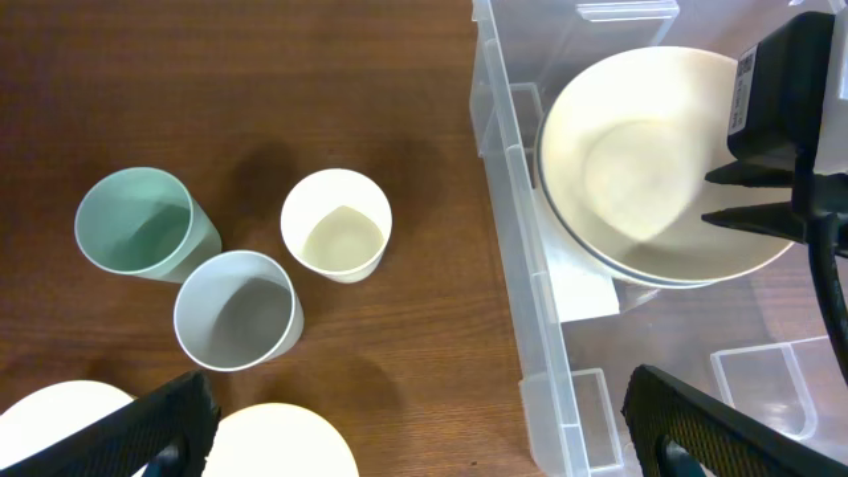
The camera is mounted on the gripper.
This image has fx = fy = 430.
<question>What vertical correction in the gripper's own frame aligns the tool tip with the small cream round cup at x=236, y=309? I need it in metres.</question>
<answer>0.130 down</answer>
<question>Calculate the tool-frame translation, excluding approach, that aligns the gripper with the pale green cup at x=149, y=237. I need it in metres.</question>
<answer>0.228 left and 0.081 down</answer>
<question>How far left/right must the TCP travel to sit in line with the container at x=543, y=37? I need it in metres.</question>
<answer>0.102 right</answer>
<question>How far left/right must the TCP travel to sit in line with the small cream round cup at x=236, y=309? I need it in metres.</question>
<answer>0.152 left</answer>
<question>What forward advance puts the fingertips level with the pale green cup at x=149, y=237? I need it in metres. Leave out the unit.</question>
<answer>0.245</answer>
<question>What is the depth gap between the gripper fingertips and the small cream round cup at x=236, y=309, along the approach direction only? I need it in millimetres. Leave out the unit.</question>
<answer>213</answer>
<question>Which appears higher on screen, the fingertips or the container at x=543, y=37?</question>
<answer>The container at x=543, y=37.</answer>
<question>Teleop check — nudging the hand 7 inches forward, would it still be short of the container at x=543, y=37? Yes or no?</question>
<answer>Yes.</answer>
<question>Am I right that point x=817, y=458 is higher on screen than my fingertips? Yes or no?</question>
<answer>No.</answer>
